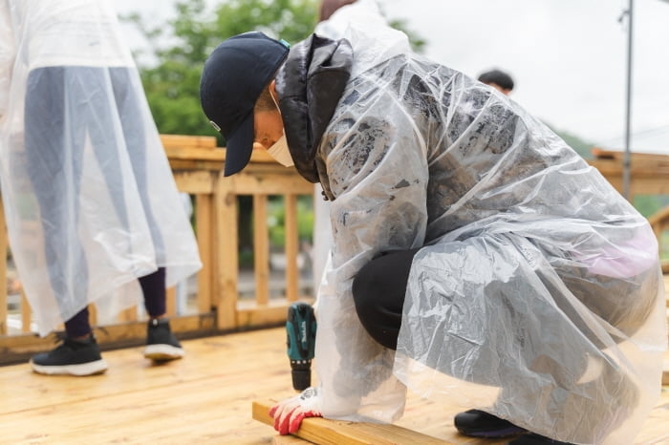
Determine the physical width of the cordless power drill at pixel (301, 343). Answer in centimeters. Approximately 5.7 cm.
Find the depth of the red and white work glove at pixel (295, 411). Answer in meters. Roughly 2.041 m.
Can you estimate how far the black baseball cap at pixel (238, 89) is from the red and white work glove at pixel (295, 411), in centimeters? Approximately 61.6 cm.
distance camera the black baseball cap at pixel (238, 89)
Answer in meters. 1.903 m or so.
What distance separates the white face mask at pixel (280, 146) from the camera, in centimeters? About 197.8 cm from the camera.
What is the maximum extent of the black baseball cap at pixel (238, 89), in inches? 10.2 in or so.
